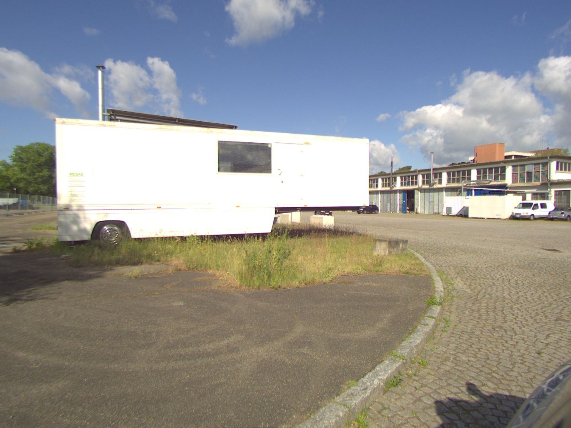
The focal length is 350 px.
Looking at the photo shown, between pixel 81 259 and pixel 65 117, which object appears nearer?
pixel 81 259

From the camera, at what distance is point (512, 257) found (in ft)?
36.1

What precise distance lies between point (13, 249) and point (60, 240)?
1.68 meters

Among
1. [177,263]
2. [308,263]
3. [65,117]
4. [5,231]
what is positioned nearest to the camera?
[308,263]

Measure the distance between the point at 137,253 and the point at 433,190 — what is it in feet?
192

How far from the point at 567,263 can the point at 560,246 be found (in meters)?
5.90

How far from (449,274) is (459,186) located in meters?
52.9

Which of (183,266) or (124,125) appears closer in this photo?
(183,266)

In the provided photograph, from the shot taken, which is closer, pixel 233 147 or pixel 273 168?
pixel 273 168

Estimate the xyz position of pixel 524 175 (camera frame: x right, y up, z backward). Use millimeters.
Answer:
(30534, 4770, -47277)

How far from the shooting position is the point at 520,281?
7572 millimetres

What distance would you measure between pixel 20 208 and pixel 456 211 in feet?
174

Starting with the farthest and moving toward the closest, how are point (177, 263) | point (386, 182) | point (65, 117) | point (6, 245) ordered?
point (386, 182), point (6, 245), point (65, 117), point (177, 263)

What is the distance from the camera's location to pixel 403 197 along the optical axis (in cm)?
6542

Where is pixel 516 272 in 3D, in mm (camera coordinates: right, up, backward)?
(5305, -1301, -8508)

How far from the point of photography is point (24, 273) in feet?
22.7

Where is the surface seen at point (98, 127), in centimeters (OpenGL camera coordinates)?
(-532, 237, -976)

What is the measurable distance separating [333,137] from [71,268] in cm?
913

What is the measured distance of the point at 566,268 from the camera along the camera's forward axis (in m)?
9.31

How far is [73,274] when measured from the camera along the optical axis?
688 centimetres

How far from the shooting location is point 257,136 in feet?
38.2

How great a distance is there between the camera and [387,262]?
8.43 m

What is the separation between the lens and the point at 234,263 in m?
6.89
